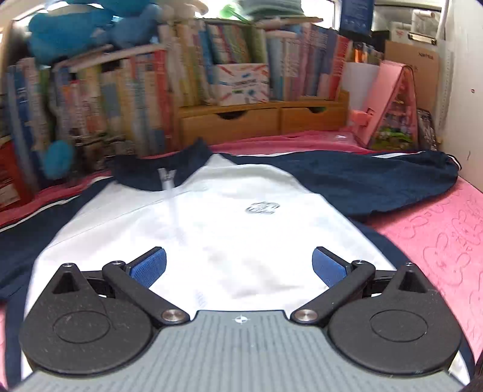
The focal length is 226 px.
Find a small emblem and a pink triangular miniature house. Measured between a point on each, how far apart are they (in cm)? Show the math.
Small emblem: pixel (261, 207), depth ≈ 28.1 cm
Pink triangular miniature house: pixel (392, 111), depth ≈ 44.1 cm
Gap across the image ≈ 41.8 cm
Depth gap = 44.1 − 28.1 = 16.0 cm
Total distance = √(gap across the image² + depth gap²) = √(41.8² + 16.0²) = 44.8 cm
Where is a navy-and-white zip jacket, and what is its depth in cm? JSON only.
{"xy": [217, 217], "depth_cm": 26.2}
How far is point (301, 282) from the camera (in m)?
0.196
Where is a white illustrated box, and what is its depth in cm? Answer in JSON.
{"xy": [243, 82], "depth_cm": 45.3}
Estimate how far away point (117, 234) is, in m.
0.236
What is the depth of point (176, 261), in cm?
21.3
